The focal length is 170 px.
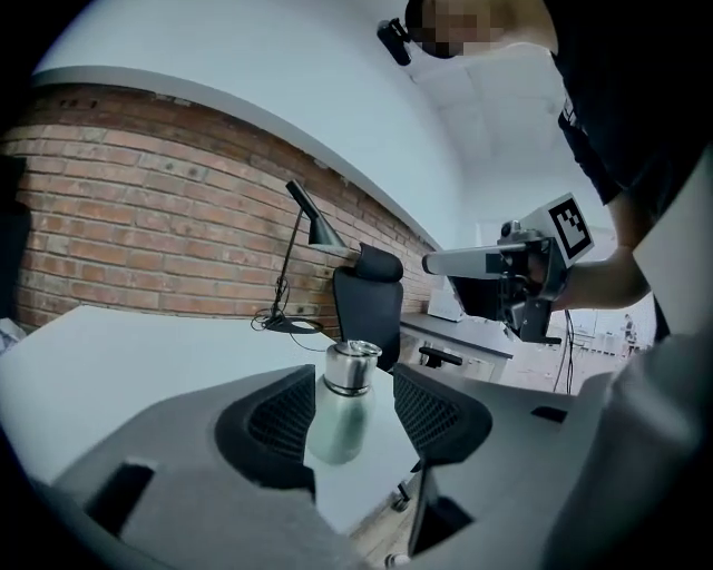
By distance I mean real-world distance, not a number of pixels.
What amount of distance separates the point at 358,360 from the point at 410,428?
0.232 feet

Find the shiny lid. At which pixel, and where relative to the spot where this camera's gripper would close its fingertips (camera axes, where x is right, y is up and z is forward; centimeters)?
[353, 366], offset (-1.0, -1.9, 2.7)

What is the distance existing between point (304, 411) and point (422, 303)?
1780 millimetres

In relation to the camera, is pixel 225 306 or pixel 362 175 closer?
pixel 225 306

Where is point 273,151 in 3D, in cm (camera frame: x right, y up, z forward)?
(-31.8, 50.8, 50.7)

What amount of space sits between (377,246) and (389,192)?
1.094ft

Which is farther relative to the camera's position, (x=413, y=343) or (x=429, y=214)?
(x=413, y=343)

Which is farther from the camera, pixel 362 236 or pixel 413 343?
pixel 413 343

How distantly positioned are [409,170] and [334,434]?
4.168 feet

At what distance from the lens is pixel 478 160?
81.08 inches

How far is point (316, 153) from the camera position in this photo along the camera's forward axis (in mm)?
560

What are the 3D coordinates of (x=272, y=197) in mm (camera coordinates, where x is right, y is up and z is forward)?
(-314, 324, 549)

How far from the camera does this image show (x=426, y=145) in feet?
3.694

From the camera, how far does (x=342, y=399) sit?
0.439ft

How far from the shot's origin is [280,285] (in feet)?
1.695

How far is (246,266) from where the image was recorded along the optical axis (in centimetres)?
52.5

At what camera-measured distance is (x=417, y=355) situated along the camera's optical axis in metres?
1.626

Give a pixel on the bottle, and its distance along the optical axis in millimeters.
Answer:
(340, 415), 129 millimeters

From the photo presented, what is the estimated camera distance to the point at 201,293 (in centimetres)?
42.4
